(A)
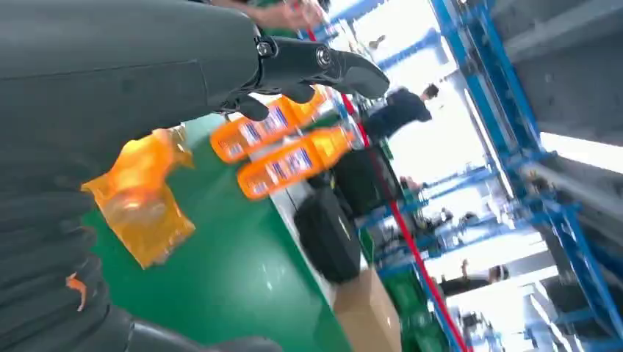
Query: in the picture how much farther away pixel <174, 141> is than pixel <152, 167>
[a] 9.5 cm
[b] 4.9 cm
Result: a
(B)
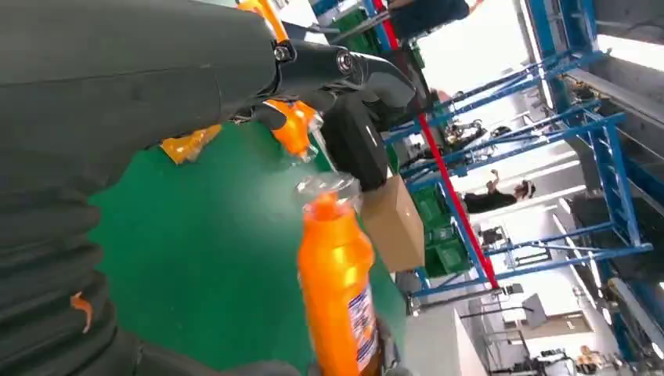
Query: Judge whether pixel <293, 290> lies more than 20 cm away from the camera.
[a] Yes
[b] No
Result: a
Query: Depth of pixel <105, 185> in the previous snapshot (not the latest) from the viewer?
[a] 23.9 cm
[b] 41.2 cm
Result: b
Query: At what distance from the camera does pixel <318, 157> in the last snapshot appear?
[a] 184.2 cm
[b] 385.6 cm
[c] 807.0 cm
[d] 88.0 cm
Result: d
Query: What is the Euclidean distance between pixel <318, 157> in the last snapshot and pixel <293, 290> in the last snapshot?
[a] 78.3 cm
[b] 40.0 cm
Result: b
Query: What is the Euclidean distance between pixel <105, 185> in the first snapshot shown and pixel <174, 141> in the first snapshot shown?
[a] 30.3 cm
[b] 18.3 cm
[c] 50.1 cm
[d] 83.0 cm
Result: b
